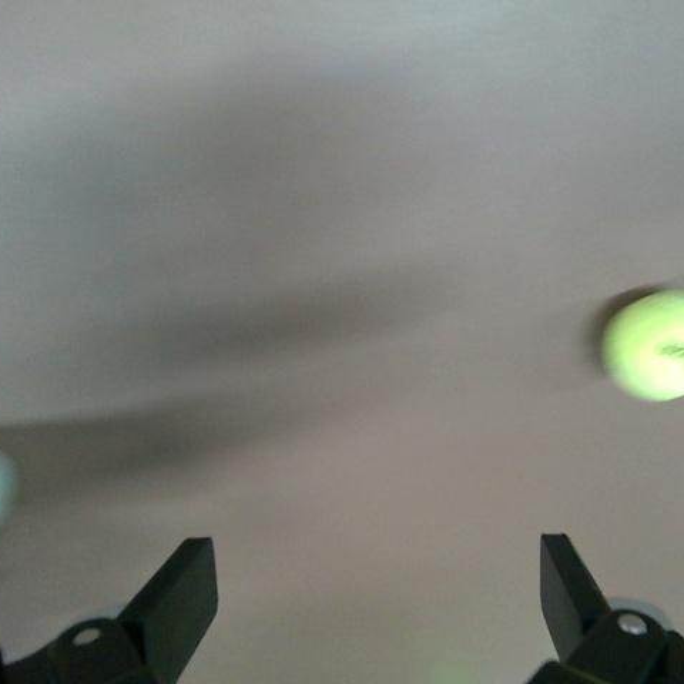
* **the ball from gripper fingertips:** 234 mm
